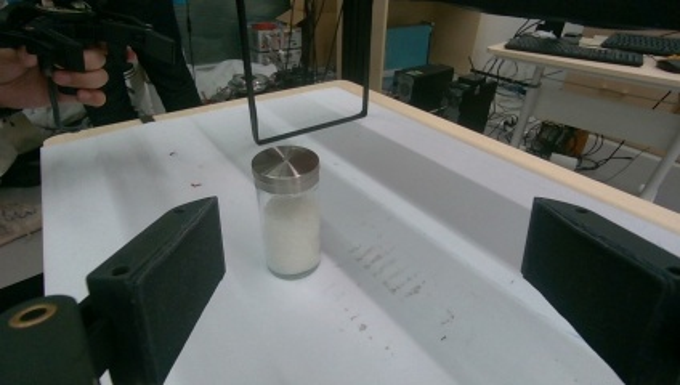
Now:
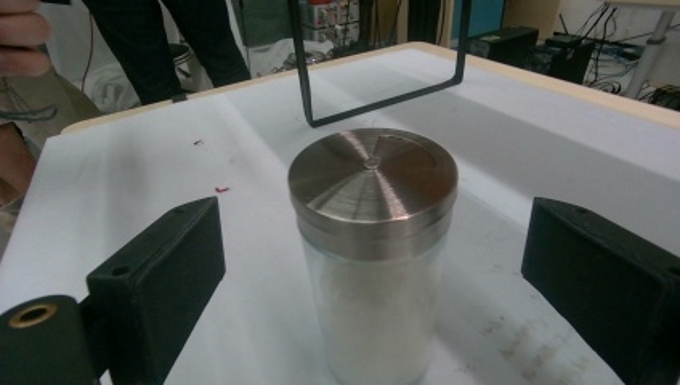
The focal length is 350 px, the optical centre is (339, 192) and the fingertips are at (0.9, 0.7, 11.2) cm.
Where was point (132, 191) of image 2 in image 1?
[128, 186]
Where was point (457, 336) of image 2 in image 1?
[335, 253]
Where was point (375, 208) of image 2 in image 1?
[287, 173]
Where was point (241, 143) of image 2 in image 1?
[205, 154]
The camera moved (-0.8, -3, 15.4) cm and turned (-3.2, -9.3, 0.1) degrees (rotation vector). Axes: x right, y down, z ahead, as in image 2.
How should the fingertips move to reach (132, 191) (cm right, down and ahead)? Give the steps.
Same point in image 1: (128, 186)
Lens distortion: small
Without the rotation = (128, 186) rotated by (3.2, 9.3, -0.1) degrees = (199, 168)
Disparity in x = 199 - 132 = 67 px
Pixels from centre = 199 - 339 = -140 px
Depth = (focal length · move right - pixels from centre · move ahead) / disparity = (350 · (-0.8) - (-140) · 15.4) / 67 = (-280 - (-2156)) / 67 = 1876 / 67 = 28.0 cm
Right of the camera ≈ -16.7 cm
Down from the camera ≈ 0.0 cm
From the fingertips = (right, down, depth) - fingertips = (-16.7, 0.0, 28.0) - (0.9, 0.7, 11.2) = (-17.6, -0.7, 16.8) cm
Between the fingers? no
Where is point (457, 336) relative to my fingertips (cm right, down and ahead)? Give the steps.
Same point in image 1: (335, 253)
Lens distortion: small
Without the rotation = (335, 253) rotated by (3.2, 9.3, -0.1) degrees = (392, 234)
Disparity in y = 234 - 336 = -102 px
Pixels from centre = 234 - 192 = 42 px
Depth = (focal length · move down - pixels from centre · move ahead) / disparity = (350 · (-3) - 42 · 15.4) / (-102) = (-1050 - 646.8) / (-102) = -1696.8 / (-102) = 16.6 cm
Right of the camera = (x - centre x) · depth / focal length = (457 - 339) · 16.6 / 350 = 5.6 cm
Down from the camera = (y - centre y) · depth / focal length = (336 - 192) · 16.6 / 350 = 6.8 cm
From the fingertips = (right, down, depth) - fingertips = (5.6, 6.8, 16.6) - (0.9, 0.7, 11.2) = (4.7, 6.1, 5.4) cm
Between the fingers? no
